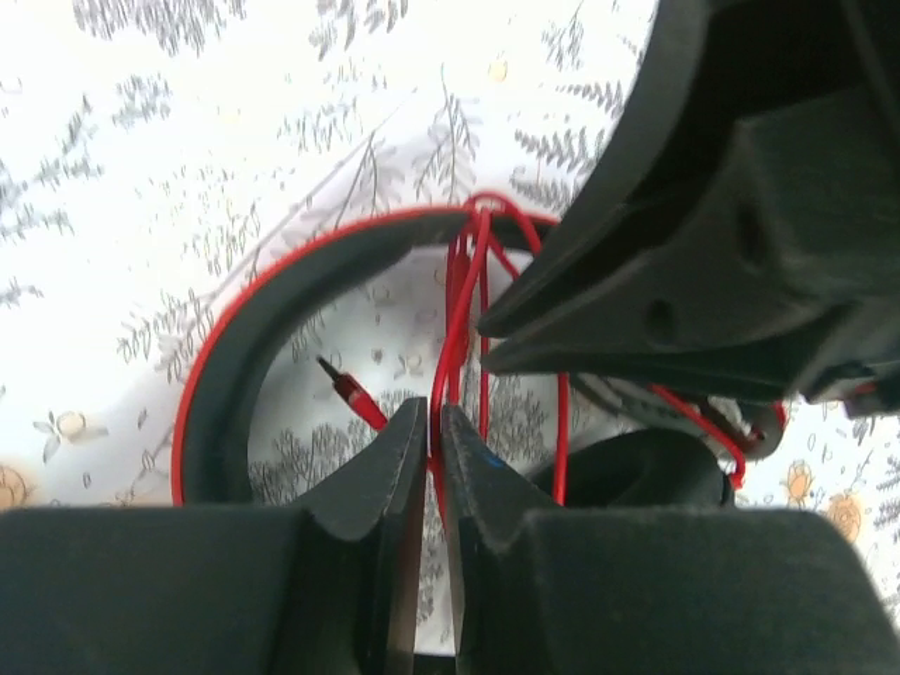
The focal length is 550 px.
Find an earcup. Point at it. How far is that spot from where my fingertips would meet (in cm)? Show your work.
Where the fingertips would meet: at (433, 409), depth ≈ 14.9 cm
Earcup: at (648, 467), depth ≈ 16.6 cm
Ahead = object depth - fingertip depth = 16.6 - 14.9 = 1.7 cm
Right of the fingertips ≈ 6.5 cm
Down from the fingertips ≈ 2.0 cm
Straight-line distance = sqrt(ahead^2 + right^2 + down^2) = sqrt(1.7^2 + 6.5^2 + 2.0^2) = 7.0 cm
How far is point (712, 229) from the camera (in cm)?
7.8
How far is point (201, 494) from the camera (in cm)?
16.0
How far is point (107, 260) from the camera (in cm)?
17.9
